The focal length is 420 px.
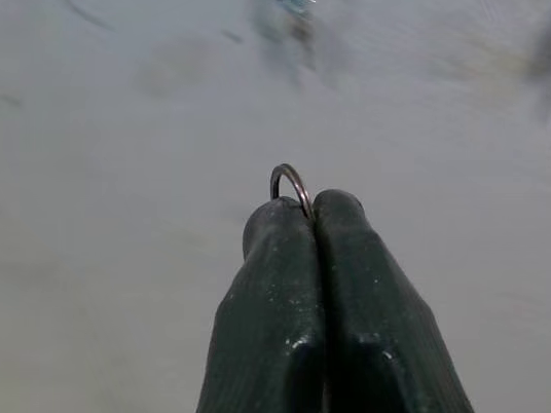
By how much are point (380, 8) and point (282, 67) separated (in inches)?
3.65

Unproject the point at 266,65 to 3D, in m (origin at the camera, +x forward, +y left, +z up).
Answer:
(0.361, 0.008, 0.124)

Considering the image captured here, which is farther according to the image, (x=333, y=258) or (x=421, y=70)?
(x=421, y=70)

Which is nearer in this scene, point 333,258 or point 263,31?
point 333,258

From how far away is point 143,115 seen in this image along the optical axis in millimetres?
405

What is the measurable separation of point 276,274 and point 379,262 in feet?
0.06

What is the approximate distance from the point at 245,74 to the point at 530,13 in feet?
0.76

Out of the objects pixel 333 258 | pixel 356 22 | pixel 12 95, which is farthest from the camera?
pixel 12 95

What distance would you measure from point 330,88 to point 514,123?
0.16 m

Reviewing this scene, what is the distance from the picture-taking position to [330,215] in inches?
3.31

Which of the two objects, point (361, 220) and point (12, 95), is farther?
point (12, 95)

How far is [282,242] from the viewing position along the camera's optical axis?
7.3 cm

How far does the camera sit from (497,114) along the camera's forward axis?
0.35m

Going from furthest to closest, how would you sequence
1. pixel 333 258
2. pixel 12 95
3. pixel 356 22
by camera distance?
pixel 12 95 → pixel 356 22 → pixel 333 258

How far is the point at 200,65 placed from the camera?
1.216ft

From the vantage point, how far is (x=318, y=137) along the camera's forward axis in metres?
0.39

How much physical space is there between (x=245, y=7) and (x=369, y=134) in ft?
0.50

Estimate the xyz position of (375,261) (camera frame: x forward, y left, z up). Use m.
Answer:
(0.068, -0.016, -0.009)

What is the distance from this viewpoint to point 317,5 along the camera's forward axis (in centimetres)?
33.0

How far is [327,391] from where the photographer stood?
0.07m

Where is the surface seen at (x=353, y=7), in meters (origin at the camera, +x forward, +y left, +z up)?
(0.327, -0.062, 0.159)

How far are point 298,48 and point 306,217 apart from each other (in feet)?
0.97

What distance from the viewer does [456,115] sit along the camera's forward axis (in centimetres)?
35.9
